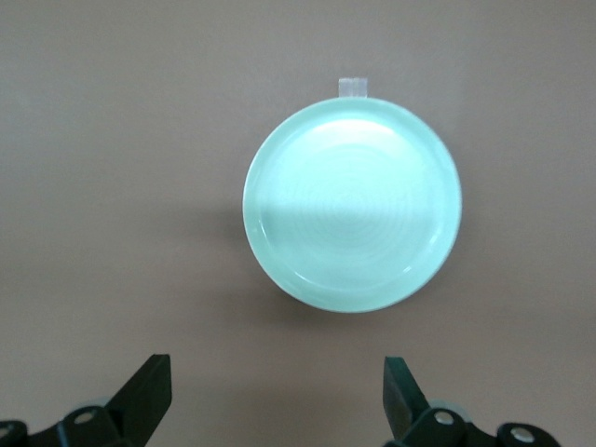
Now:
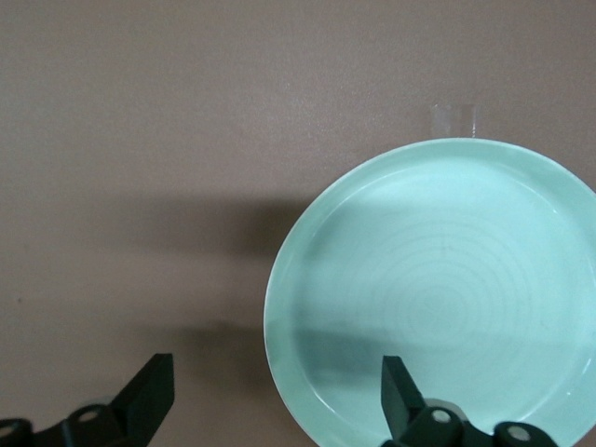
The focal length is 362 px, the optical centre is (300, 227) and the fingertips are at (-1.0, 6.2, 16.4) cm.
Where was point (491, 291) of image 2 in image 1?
[381, 191]
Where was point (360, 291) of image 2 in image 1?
[301, 195]
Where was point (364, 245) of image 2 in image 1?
[302, 166]
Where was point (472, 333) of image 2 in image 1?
[371, 218]
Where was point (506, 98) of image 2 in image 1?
[384, 72]
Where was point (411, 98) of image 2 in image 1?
[328, 74]
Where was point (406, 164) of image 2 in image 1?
[324, 114]
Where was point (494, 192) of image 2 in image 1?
[377, 130]
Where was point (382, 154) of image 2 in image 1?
[307, 107]
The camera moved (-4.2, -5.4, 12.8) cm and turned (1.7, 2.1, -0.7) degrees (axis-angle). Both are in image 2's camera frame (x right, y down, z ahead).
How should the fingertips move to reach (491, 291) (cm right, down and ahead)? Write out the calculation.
Same point in image 1: (381, 191)
Lens distortion: small
With the camera's turn undone = (381, 191) rotated by (-1.7, -2.1, 0.7) degrees = (367, 203)
Shift in x = 367 - 491 = -124 px
Pixels from centre = 367 - 300 = 67 px
Depth = (focal length × move right - pixels from centre × move ahead) / shift = (362 × (-4.2) - 67 × 12.8) / (-124) = (-1520.4 - 857.6) / (-124) = -2378 / (-124) = 19.2 cm
Right of the camera = (x - centre x) × depth / focal length = (491 - 300) × 19.2 / 362 = 10.1 cm
Down from the camera = (y - centre y) × depth / focal length = (291 - 227) × 19.2 / 362 = 3.4 cm
From the fingertips = (right, down, depth) - fingertips = (10.1, 3.4, 19.2) - (-1.0, 6.2, 16.4) = (11.1, -2.8, 2.8) cm
Between the fingers? no
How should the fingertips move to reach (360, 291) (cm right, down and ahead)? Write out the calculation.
Same point in image 1: (301, 195)
Lens distortion: small
With the camera's turn undone = (301, 195) rotated by (-1.7, -2.1, 0.7) degrees = (288, 206)
Shift in y = 206 - 291 = -85 px
Pixels from centre = 206 - 227 = -21 px
Depth = (focal length × move down - pixels from centre × move ahead) / shift = (362 × (-5.4) - (-21) × 12.8) / (-85) = (-1954.8 - (-268.8)) / (-85) = -1686 / (-85) = 19.8 cm
Right of the camera = (x - centre x) × depth / focal length = (360 - 300) × 19.8 / 362 = 3.3 cm
Down from the camera = (y - centre y) × depth / focal length = (291 - 227) × 19.8 / 362 = 3.5 cm
From the fingertips = (right, down, depth) - fingertips = (3.3, 3.5, 19.8) - (-1.0, 6.2, 16.4) = (4.3, -2.7, 3.4) cm
Between the fingers? no
